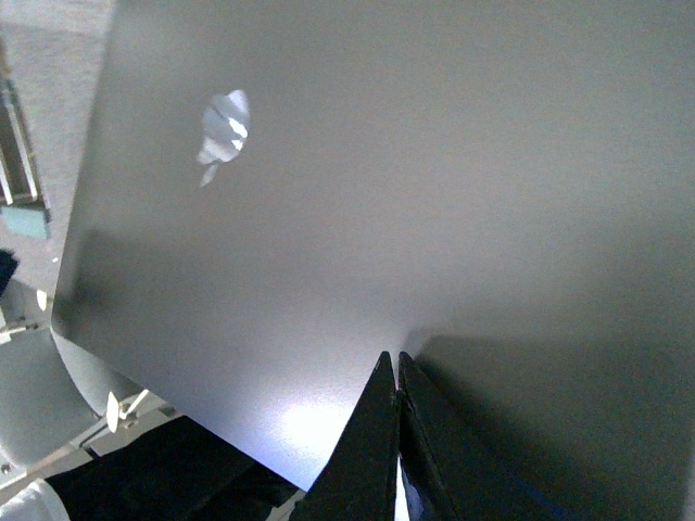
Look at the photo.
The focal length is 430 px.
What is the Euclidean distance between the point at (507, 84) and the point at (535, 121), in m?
About 0.011 m apart.
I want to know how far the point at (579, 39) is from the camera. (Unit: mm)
Roughly 82 mm from the viewpoint.
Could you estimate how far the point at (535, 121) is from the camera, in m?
The depth is 0.086 m.
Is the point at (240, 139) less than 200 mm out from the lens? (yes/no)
Yes
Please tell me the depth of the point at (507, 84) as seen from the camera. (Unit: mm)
The camera is 89 mm from the point at (507, 84).
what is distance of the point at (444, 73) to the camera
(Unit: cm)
Estimated at 9.8 cm.
